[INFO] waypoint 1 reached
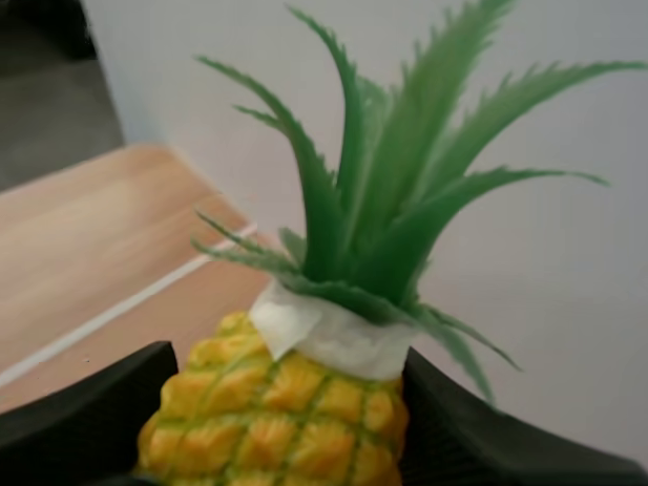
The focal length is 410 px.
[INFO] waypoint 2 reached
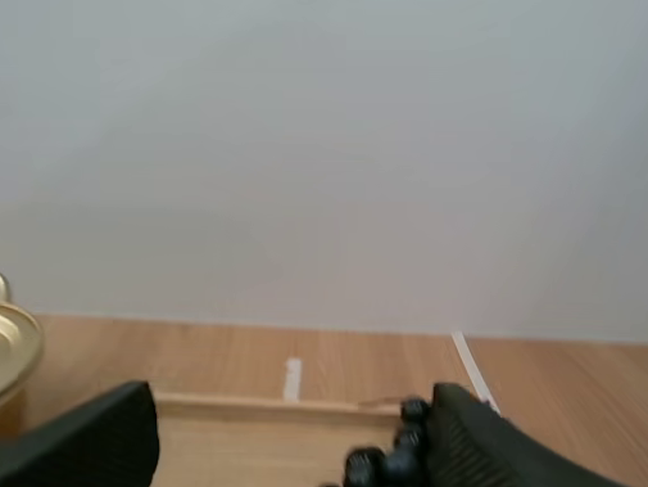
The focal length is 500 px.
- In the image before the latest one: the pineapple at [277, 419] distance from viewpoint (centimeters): 7
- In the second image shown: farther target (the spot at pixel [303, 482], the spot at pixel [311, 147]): spot at pixel [311, 147]
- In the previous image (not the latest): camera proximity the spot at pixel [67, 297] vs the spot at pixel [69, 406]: spot at pixel [69, 406]
